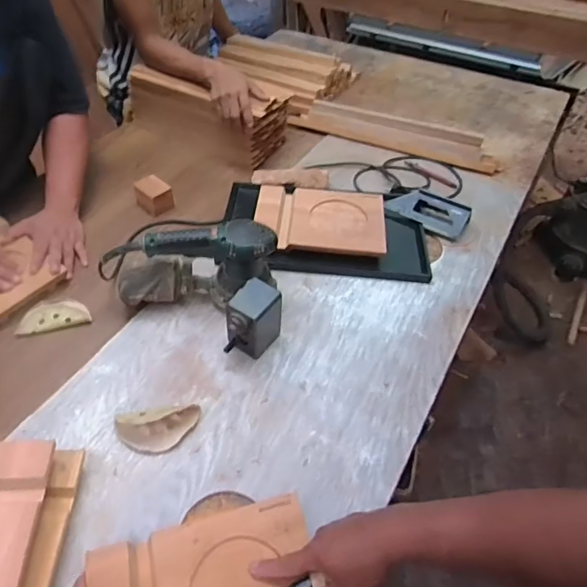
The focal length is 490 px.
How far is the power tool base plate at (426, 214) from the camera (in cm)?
99.3
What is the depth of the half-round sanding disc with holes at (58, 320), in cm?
84.4
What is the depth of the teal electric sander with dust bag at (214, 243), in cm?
81.7
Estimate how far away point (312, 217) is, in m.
0.948
